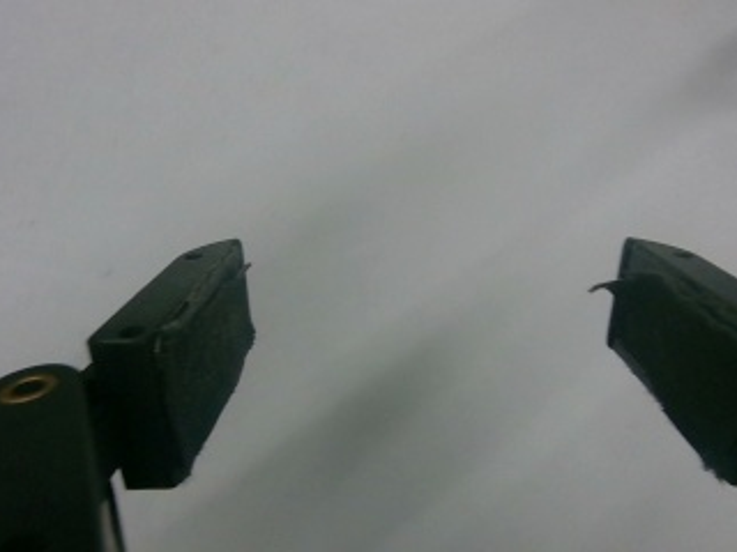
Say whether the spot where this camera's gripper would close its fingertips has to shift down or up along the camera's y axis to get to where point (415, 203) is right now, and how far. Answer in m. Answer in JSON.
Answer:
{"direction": "up", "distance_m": 0.033}

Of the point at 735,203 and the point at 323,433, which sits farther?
the point at 735,203

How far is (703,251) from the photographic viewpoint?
0.189 metres

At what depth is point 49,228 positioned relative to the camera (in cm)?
16.9

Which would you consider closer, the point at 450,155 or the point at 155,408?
the point at 155,408

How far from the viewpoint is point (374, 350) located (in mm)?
162

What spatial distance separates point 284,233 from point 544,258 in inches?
3.73

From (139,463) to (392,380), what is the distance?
9.4 cm

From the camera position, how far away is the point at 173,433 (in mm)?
73

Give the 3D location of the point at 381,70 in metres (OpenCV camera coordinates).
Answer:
(0.006, -0.087, 0.208)

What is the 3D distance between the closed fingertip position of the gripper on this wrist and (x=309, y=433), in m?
0.065

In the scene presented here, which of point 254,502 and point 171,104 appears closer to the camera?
point 254,502

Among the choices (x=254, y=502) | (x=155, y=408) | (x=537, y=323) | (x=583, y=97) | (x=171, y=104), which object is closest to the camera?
(x=155, y=408)

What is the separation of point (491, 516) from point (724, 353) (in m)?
0.097

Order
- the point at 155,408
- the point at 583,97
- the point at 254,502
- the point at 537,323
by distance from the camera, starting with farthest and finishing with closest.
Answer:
1. the point at 583,97
2. the point at 537,323
3. the point at 254,502
4. the point at 155,408

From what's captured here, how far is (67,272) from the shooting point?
6.43 inches

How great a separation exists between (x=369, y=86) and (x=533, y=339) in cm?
12.0

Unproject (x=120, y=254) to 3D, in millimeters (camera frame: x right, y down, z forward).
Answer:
(-81, -7, 167)

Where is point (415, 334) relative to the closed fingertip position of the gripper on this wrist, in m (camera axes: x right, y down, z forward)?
(0.000, 0.013, 0.054)

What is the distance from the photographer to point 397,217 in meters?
0.182

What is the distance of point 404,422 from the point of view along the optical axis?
154mm

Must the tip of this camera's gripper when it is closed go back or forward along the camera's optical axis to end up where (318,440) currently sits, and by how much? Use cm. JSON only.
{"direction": "forward", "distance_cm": 3.8}

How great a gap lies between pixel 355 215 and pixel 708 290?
12.2 cm

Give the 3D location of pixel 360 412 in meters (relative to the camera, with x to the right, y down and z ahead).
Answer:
(-0.002, 0.042, 0.154)

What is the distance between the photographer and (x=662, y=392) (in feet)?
0.277

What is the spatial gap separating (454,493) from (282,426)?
55mm

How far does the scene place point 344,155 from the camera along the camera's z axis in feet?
0.625
